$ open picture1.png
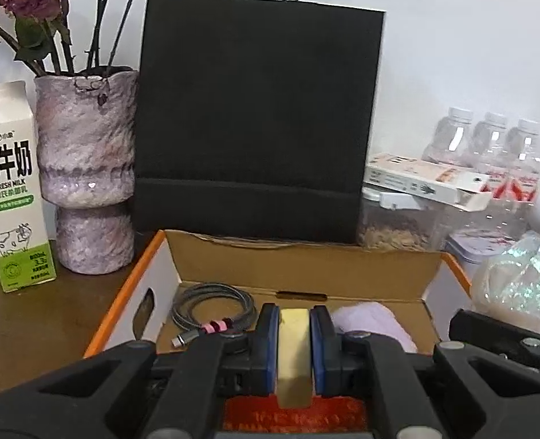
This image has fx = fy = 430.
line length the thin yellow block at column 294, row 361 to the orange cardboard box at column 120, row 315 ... 9.9in
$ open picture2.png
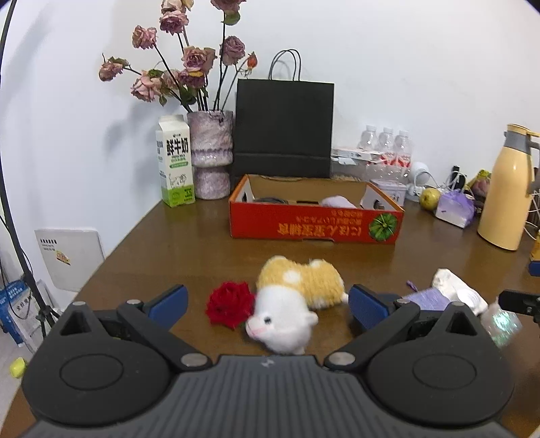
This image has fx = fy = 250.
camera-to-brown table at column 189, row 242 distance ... 17.5in
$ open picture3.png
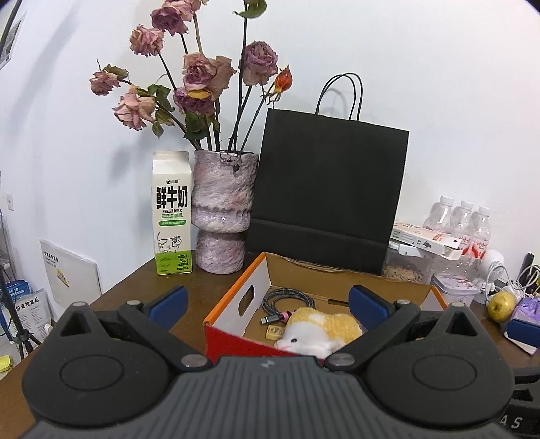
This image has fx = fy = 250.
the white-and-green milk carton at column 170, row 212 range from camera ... 16.9in
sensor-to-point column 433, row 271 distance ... 18.1in
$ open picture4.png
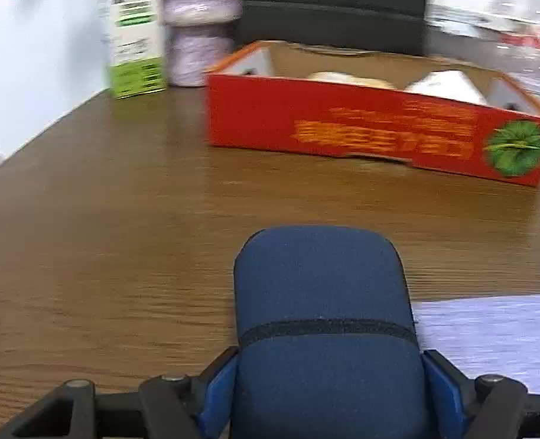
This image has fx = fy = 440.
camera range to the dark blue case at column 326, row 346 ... 5.0in
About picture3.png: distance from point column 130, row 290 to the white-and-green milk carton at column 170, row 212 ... 6.3in
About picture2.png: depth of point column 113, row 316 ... 3.2in
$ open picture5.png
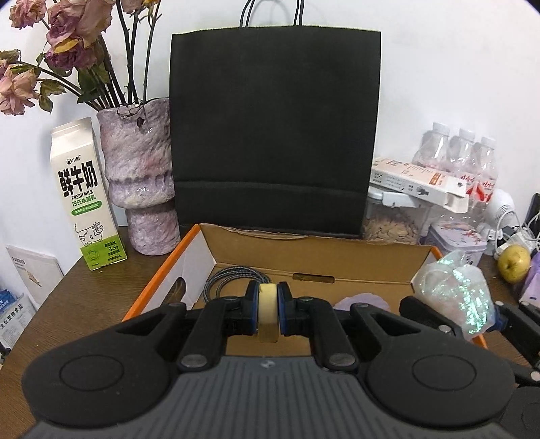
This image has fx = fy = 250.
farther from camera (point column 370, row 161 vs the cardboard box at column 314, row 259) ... the cardboard box at column 314, row 259
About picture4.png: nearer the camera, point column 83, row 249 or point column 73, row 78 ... point column 83, row 249
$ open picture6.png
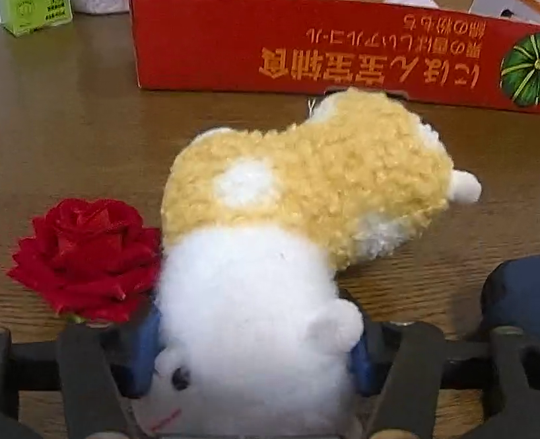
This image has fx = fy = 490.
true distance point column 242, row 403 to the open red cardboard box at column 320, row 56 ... 10.0in
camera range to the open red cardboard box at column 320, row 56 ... 12.2in
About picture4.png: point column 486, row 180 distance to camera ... 14.5in
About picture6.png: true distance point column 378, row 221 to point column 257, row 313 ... 2.1in
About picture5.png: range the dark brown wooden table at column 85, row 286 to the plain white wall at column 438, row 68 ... 26.6in
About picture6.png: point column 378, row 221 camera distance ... 5.9in
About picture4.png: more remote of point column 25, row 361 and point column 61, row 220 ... point column 61, row 220
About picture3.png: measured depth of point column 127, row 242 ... 26.0in
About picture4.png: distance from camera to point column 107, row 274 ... 9.8in
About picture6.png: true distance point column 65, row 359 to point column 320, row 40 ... 10.6in
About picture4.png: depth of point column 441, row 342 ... 7.7in
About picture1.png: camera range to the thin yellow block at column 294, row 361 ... 4.4in
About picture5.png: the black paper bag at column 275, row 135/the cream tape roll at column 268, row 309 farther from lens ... the black paper bag
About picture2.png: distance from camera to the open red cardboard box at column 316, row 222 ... 17.4in
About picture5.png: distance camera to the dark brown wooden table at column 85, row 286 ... 12.0in
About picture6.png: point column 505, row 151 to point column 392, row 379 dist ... 9.7in
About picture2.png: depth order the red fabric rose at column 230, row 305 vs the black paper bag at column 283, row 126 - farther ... the black paper bag
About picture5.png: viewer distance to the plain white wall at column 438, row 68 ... 11.4in
